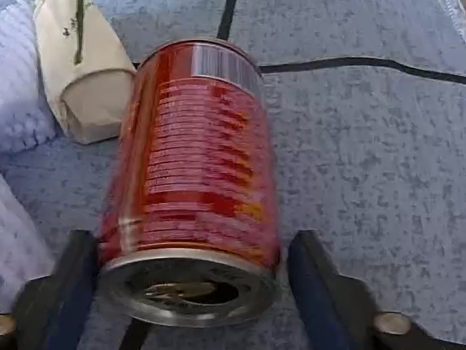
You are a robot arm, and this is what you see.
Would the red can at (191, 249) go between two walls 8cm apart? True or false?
true
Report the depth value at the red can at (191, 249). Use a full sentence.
In this image, the depth of the red can at (191, 249) is roughly 92mm.
